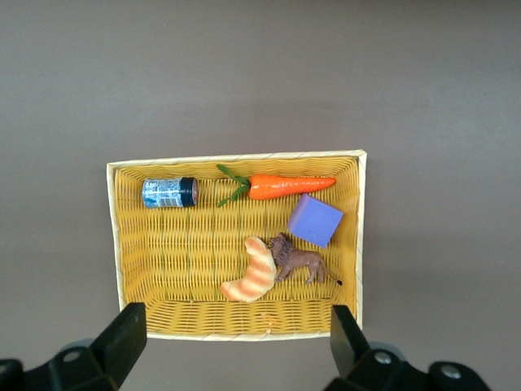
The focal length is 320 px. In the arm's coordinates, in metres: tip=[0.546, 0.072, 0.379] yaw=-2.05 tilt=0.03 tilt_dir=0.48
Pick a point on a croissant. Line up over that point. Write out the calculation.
Croissant: at (252, 287)
Going straight down, the gripper lands at: (259, 210)
Gap right in the image ≈ -0.012 m
Gap up in the image ≈ -0.124 m
Image right, in the arm's axes = (cos(yaw), sin(yaw)) = (cos(-2.05), sin(-2.05)) = (-0.461, -0.887)
Image up, in the arm's axes = (-sin(yaw), cos(yaw)) = (0.887, -0.461)
Move = gap right × image right + gap up × image up = -0.012 × (-0.461, -0.887) + (-0.124) × (0.887, -0.461) = (-0.104, 0.068) m
Goal = tip + move = (0.546, 0.072) + (-0.104, 0.068) = (0.442, 0.140) m
Distance to move = √((-0.104)² + 0.068²) = 0.124 m
Lined up before moving (within 0.02 m)? 0.124 ≥ 0.02, so no
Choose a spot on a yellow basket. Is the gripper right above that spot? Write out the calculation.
Yellow basket: at (176, 252)
Going straight down, the gripper lands at: (259, 210)
Gap right in the image ≈ -0.146 m
Gap up in the image ≈ -0.073 m
Image right, in the arm's axes = (cos(yaw), sin(yaw)) = (cos(-2.05), sin(-2.05)) = (-0.461, -0.887)
Image up, in the arm's axes = (-sin(yaw), cos(yaw)) = (0.887, -0.461)
Move = gap right × image right + gap up × image up = -0.146 × (-0.461, -0.887) + (-0.073) × (0.887, -0.461) = (0.003, 0.163) m
Goal = tip + move = (0.546, 0.072) + (0.003, 0.163) = (0.549, 0.235) m
Distance to move = √(0.003² + 0.163²) = 0.163 m
Lined up (within 0.02 m)? 0.163 ≥ 0.02, so no
